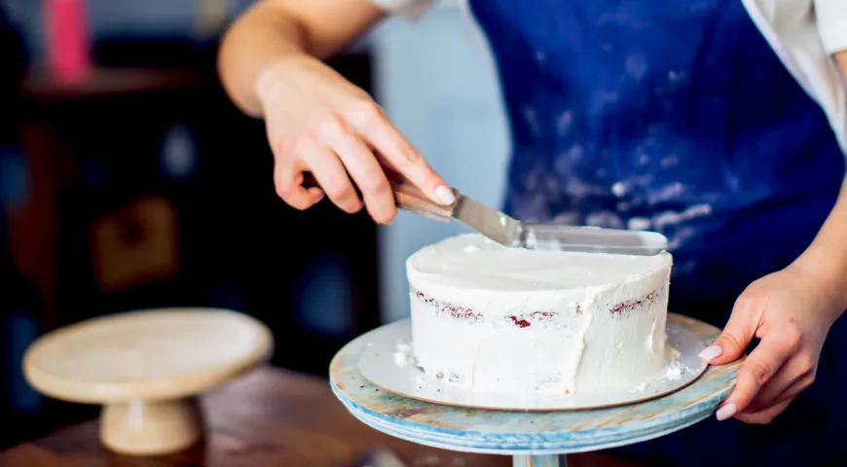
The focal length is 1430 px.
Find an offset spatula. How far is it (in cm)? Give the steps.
Position in the image: (523, 231)
Edge pixels: (304, 184), (666, 248)
Size in pixels = sqrt((666 - 304)^2 + (248 - 184)^2) = 368 px
Physical size: about 27.9 cm
Distance = focal length * physical size / size in pixels = 1430 * 27.9 / 368 = 108.4 cm
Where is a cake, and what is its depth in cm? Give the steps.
Position in the image: (536, 316)
Edge pixels: (412, 308), (663, 326)
Size in pixels = sqrt((663 - 412)^2 + (326 - 308)^2) = 252 px
Physical size: about 18.0 cm
Distance = focal length * physical size / size in pixels = 1430 * 18.0 / 252 = 102.1 cm
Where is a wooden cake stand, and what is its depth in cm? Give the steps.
Position in the image: (146, 371)
Edge pixels: (29, 382), (269, 353)
Size in pixels = sqrt((269 - 29)^2 + (382 - 353)^2) = 242 px
Physical size: about 21.9 cm
Distance = focal length * physical size / size in pixels = 1430 * 21.9 / 242 = 129.4 cm
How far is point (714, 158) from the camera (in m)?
1.221
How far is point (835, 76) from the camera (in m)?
1.157
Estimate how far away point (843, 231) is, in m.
1.051
